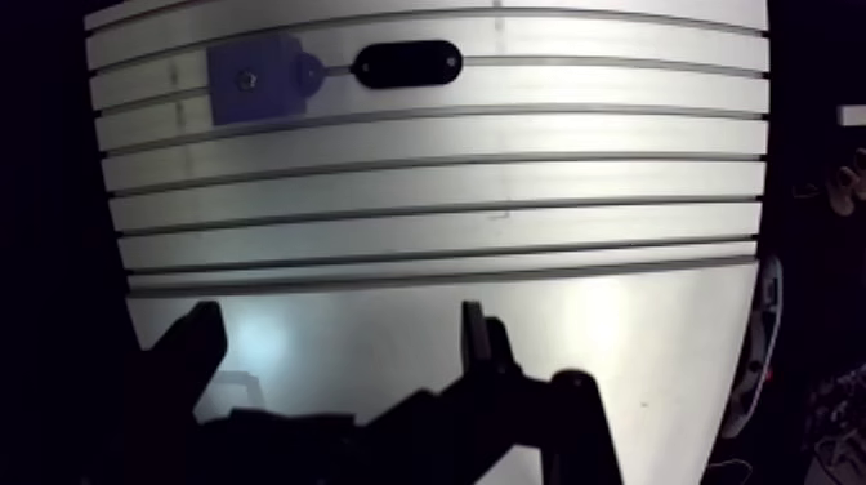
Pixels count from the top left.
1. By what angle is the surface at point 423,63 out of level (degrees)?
2
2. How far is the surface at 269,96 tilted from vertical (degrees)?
88
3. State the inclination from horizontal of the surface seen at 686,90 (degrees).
0
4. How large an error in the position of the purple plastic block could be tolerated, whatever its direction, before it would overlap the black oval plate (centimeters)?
3
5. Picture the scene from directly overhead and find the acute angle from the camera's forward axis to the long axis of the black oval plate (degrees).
87
